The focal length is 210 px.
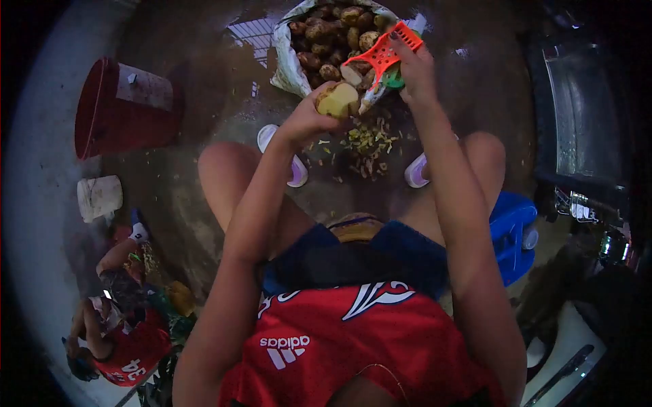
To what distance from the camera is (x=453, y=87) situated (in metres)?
0.647

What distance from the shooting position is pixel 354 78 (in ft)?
0.842

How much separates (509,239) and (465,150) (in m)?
0.387

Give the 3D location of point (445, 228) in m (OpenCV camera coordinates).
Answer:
(0.185, 0.040, 0.281)

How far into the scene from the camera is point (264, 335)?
0.616 feet

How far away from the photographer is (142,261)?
3.342ft

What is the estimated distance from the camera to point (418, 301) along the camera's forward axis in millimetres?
221

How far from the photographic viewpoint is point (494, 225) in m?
0.436

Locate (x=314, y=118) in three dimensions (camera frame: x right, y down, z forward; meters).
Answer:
(-0.014, -0.116, 0.274)

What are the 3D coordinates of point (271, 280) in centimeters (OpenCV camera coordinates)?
(-8.4, 12.6, 31.2)

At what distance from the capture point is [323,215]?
2.713 feet

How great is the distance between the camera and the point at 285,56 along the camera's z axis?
18.49 inches

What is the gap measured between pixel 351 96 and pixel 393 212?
584 mm

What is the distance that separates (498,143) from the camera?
25.6cm

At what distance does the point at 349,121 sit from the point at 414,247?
21.16 inches
